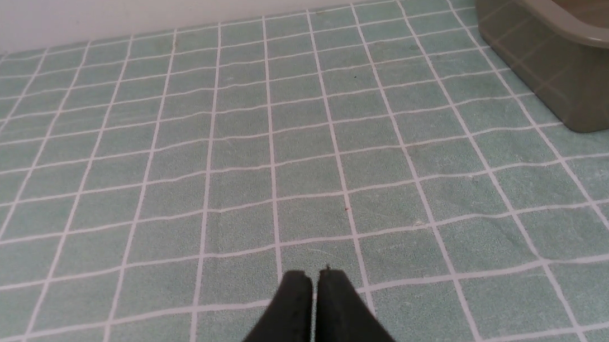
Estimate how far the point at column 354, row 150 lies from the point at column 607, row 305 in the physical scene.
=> 18.0 cm.
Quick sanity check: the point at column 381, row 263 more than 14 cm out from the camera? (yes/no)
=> Yes.
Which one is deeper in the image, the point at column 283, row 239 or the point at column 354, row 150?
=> The point at column 354, row 150.
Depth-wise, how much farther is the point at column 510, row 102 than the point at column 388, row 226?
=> 8.1 cm.
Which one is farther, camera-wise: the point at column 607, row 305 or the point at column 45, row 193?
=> The point at column 45, row 193.
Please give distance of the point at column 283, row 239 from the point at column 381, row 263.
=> 6.2 cm.
